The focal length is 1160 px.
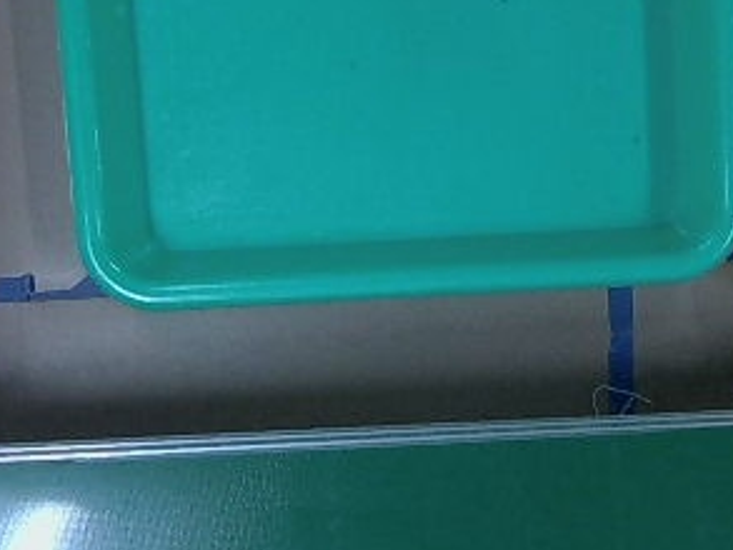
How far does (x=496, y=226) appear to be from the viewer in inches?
18.03

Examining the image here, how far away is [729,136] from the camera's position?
426 millimetres

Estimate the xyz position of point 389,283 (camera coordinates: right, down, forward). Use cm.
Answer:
(0.9, 0.3, 44.1)

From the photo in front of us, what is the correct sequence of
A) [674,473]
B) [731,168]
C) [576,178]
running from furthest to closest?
[576,178], [731,168], [674,473]

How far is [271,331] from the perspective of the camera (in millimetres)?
471

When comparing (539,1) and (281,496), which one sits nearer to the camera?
(281,496)

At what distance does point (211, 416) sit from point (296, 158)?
0.109 m

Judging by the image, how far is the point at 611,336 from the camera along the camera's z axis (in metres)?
0.461

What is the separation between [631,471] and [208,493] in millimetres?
146

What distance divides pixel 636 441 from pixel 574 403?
72mm

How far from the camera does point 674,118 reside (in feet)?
1.464

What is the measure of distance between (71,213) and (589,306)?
0.681ft

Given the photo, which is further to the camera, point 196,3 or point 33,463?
point 196,3

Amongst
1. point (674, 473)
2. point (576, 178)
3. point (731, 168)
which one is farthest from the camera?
point (576, 178)

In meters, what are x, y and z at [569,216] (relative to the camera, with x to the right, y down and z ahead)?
(0.080, -0.023, 0.456)

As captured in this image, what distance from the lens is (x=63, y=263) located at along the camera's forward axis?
47.5cm

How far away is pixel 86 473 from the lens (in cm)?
40.9

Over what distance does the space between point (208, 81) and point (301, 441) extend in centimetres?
14.9

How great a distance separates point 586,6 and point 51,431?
0.890ft

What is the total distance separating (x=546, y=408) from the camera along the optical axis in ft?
1.528

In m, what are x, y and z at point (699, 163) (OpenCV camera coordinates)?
(0.128, -0.043, 0.438)

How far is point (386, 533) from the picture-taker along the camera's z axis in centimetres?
40.3

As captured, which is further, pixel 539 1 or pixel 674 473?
pixel 539 1
